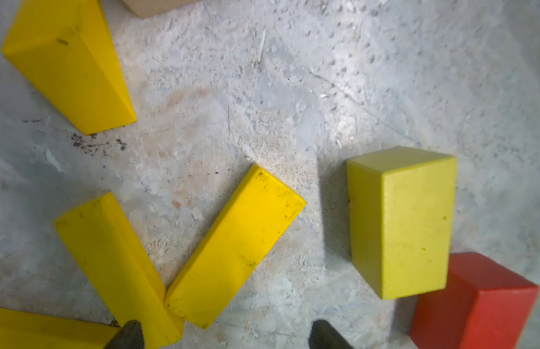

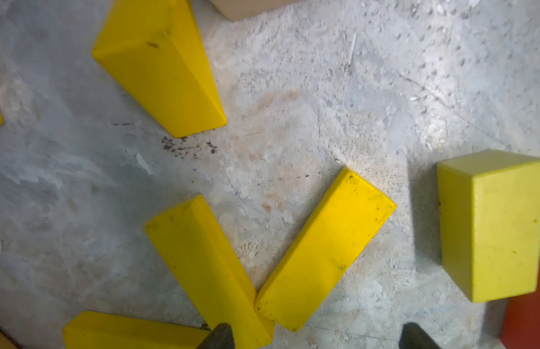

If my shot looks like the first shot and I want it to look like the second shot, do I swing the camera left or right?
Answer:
Left.
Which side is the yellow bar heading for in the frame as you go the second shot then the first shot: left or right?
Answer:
Left.
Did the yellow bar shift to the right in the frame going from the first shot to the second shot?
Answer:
Yes.
